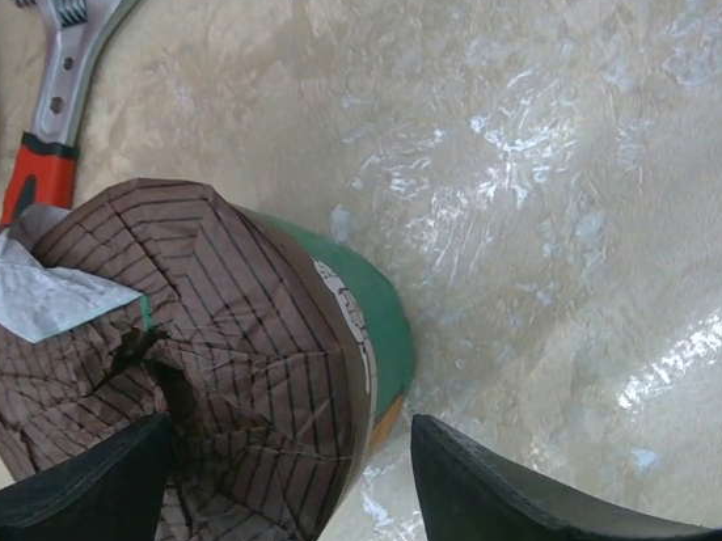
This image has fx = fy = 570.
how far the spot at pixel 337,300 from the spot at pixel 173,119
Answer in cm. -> It's about 15.7 centimeters.
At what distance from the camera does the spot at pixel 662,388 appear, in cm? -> Maybe 22.5 centimeters.
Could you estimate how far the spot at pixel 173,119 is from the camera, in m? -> Approximately 0.261 meters.
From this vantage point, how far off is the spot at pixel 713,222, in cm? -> That's 21.8 centimeters.
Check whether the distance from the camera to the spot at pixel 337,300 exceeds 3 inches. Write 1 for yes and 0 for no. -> 1
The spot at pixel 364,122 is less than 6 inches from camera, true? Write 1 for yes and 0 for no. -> 0
